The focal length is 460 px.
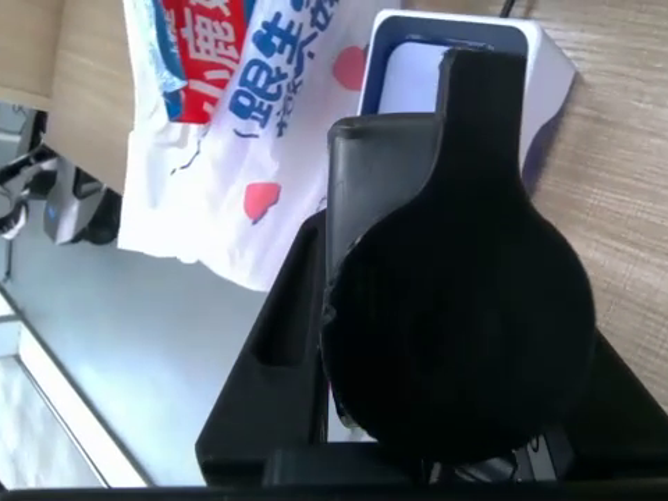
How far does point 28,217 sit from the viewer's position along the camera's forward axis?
2.583 metres

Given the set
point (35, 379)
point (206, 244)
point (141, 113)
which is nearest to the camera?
point (206, 244)

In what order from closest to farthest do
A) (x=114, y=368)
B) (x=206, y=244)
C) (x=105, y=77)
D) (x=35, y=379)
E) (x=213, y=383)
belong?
(x=206, y=244) → (x=105, y=77) → (x=213, y=383) → (x=114, y=368) → (x=35, y=379)

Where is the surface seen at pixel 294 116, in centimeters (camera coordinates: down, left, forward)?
(-7.4, 2.1, 25.5)

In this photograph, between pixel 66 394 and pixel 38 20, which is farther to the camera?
pixel 66 394

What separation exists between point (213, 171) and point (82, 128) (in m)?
0.432

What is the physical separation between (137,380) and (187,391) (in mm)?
333

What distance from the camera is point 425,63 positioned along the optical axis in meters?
0.219

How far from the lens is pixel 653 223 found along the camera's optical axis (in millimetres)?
210

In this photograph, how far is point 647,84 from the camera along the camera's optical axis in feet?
0.700

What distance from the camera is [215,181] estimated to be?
26.5cm

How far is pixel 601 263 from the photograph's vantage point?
22.5 centimetres

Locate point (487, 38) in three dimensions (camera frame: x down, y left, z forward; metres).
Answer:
(-0.094, -0.068, 0.197)

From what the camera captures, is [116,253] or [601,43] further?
[116,253]

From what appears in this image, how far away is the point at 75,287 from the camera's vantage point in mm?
2208

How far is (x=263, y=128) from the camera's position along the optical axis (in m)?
0.251

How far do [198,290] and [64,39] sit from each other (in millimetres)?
1082

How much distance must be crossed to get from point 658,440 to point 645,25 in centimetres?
22.8

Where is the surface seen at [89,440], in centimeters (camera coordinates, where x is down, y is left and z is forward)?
(83.8, 107.1, 207.7)

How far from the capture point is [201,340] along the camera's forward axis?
1.612 m

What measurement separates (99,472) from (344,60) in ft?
7.470

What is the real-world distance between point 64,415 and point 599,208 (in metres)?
2.581

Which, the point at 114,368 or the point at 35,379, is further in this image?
the point at 35,379
